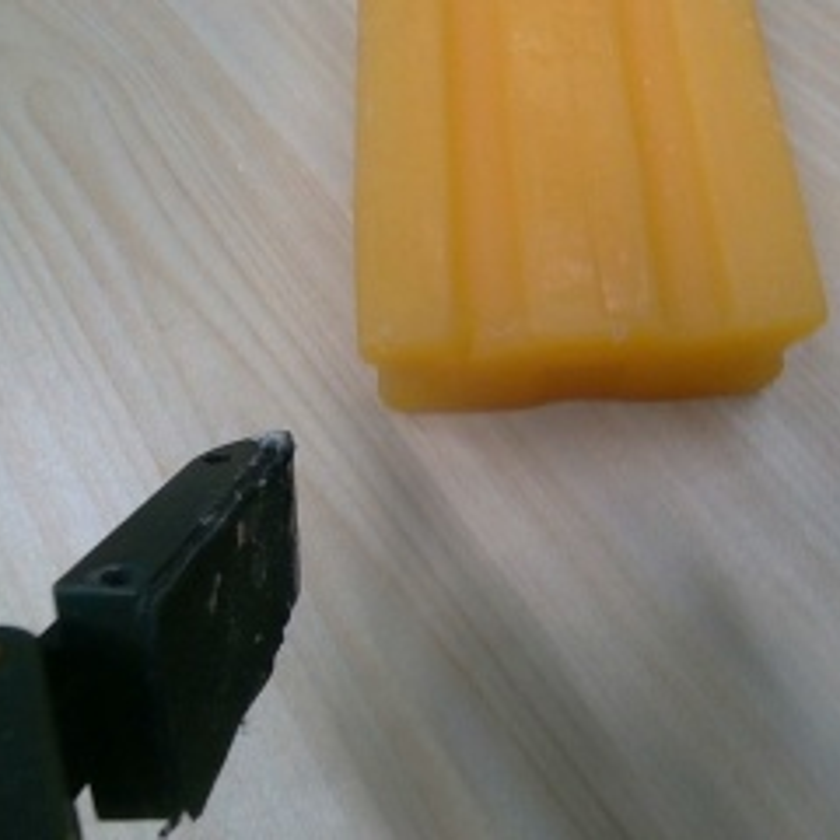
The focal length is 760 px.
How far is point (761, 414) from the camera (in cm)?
14.3
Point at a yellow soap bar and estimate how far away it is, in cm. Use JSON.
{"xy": [582, 250], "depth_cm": 12.0}
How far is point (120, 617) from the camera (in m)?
0.061
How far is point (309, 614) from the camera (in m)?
0.131
